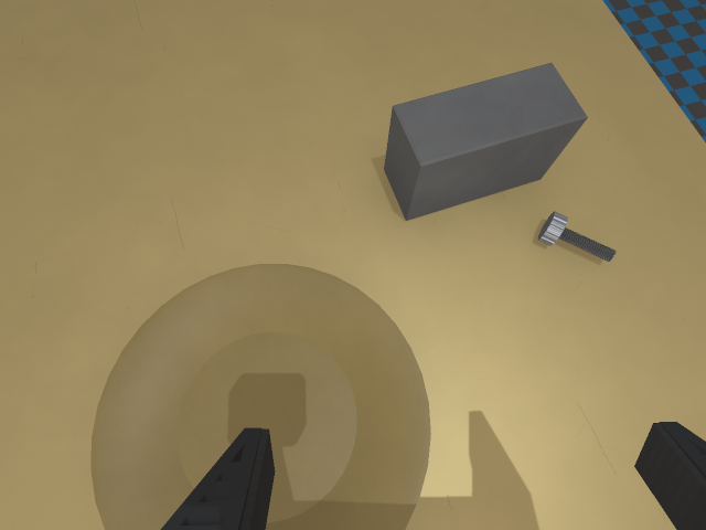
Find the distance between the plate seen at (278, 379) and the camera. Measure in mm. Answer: 232 mm
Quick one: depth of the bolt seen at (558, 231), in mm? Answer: 251 mm
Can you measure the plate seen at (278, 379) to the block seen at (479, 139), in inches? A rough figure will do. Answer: 6 in
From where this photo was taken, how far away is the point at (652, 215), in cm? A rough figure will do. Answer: 27 cm
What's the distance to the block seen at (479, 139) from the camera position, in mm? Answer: 219 mm
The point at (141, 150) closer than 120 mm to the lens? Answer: no
